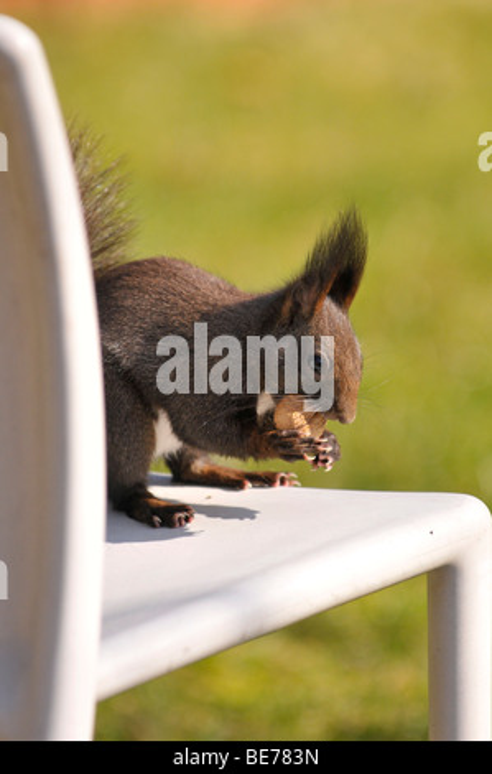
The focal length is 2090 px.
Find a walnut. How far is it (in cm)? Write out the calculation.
Pixel: (298, 417)
Opposite edges: (275, 407), (323, 428)
Apparent span = √((323 − 275)² + (428 − 407)²) = 52 px
Physical span ≈ 3.0 cm
Depth = focal length × physical span / apparent span = 2090 × 3.0 / 52 = 120.6 cm
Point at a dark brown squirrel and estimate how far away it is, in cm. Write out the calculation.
Pixel: (226, 313)
Opposite edges: (84, 132), (255, 484)
Apparent span = √((255 − 84)² + (484 − 132)²) = 391 px
Physical span ≈ 22.8 cm
Depth = focal length × physical span / apparent span = 2090 × 22.8 / 391 = 121.9 cm
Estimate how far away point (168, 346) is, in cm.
121.8
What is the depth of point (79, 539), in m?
0.849
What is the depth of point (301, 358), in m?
1.201
